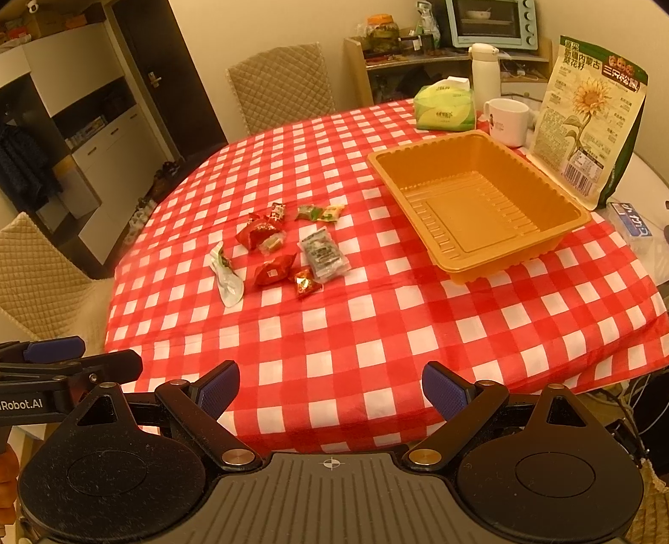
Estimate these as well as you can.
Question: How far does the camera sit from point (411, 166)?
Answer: 19.2in.

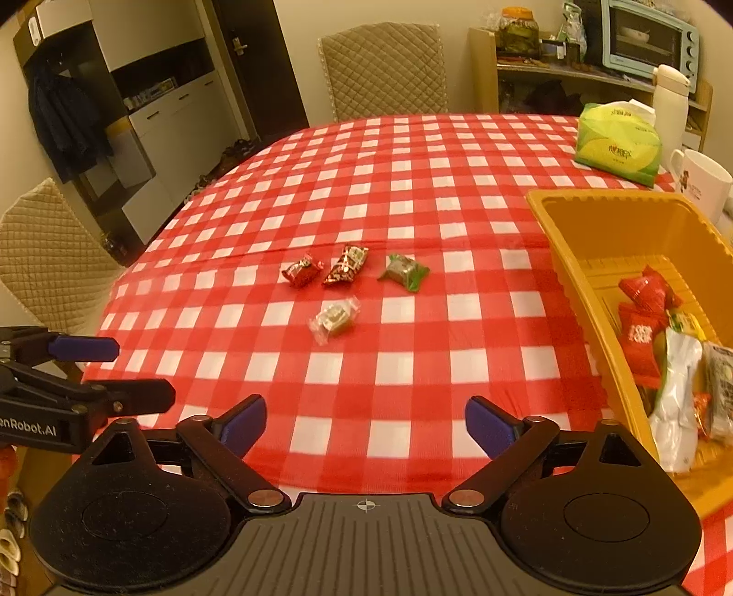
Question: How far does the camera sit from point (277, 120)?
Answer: 109.2in.

